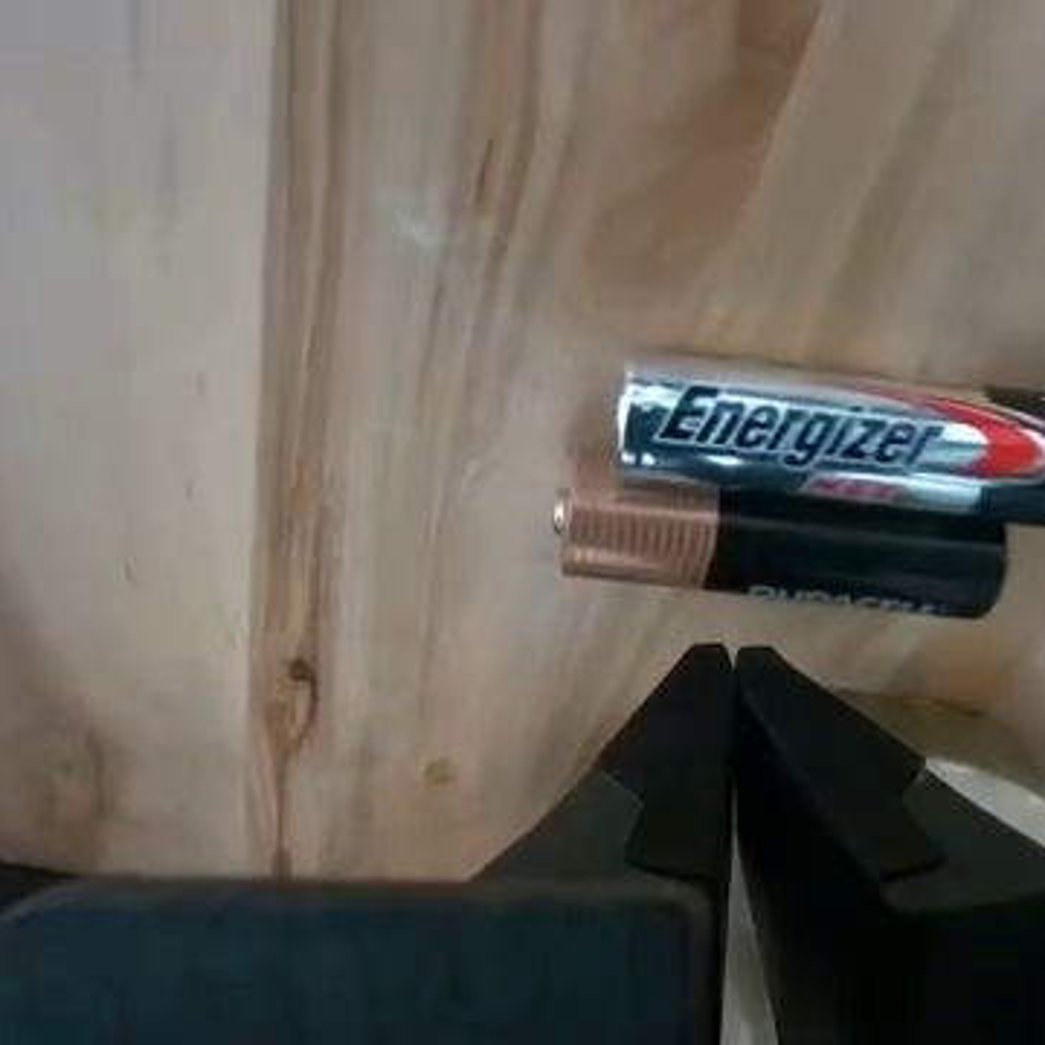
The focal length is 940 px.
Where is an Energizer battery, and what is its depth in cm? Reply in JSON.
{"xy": [991, 454], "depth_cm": 10.7}
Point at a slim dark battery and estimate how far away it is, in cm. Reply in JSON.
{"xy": [753, 541], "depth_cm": 11.3}
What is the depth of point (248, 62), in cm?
9.0
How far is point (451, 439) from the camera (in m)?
0.120
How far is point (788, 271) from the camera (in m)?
0.104
